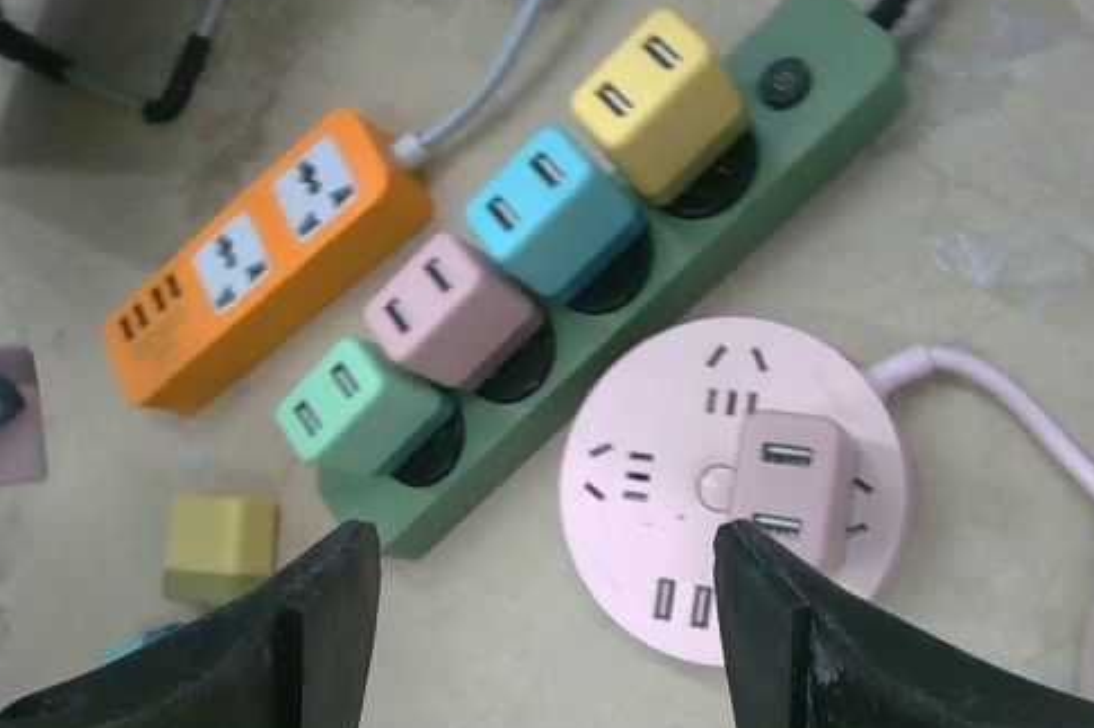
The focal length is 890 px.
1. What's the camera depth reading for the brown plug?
29.3 cm
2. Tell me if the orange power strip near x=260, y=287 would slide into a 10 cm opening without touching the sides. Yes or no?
yes
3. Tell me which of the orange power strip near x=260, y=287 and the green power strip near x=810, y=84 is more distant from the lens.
the orange power strip
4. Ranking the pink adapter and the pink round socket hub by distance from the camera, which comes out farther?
the pink round socket hub
